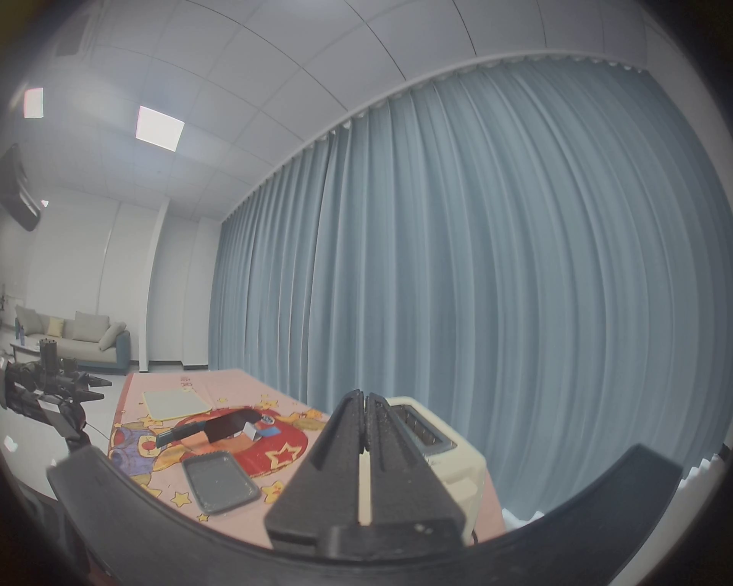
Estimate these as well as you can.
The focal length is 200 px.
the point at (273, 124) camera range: 1.48 meters
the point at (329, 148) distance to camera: 1.58 meters
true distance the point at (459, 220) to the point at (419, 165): 0.45 meters
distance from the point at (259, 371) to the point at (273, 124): 2.48 meters
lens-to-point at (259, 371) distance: 1.75 meters
